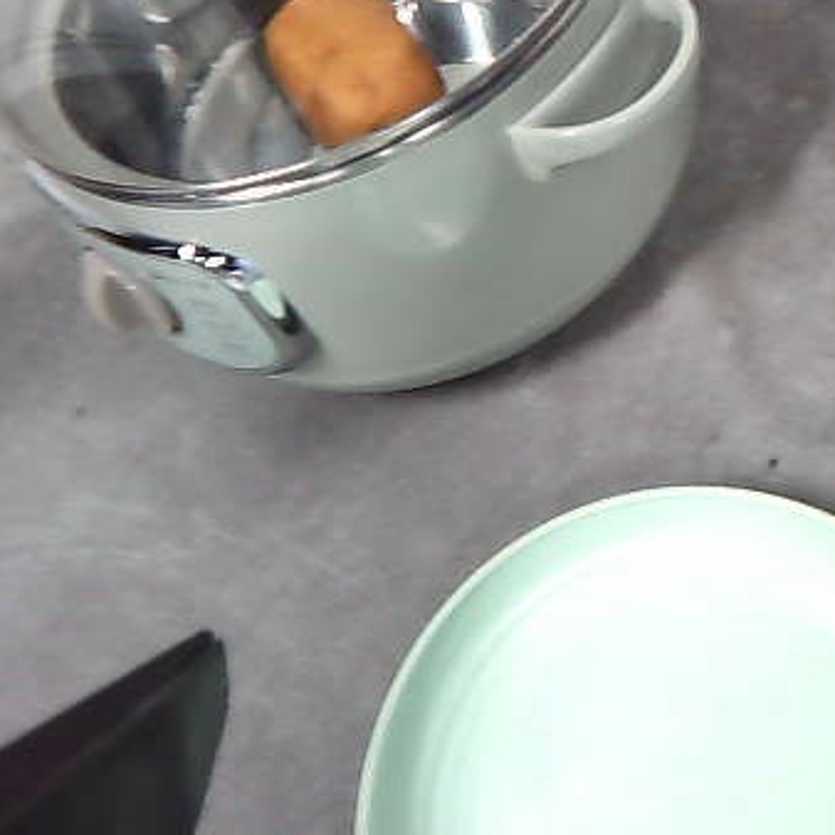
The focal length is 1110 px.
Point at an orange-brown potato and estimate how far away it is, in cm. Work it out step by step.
Location: (344, 60)
Endpoints: (290, 96), (400, 25)
Apparent span = sqrt((400 - 290)^2 + (96 - 25)^2) = 131 px
Actual span ≈ 5.0 cm
Depth = focal length * actual span / apparent span = 1110 * 5.0 / 131 = 42.4 cm
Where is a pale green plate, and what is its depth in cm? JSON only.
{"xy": [646, 769], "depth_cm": 34.8}
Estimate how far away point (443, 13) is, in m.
0.483
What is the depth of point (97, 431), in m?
0.479
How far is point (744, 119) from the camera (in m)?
0.476
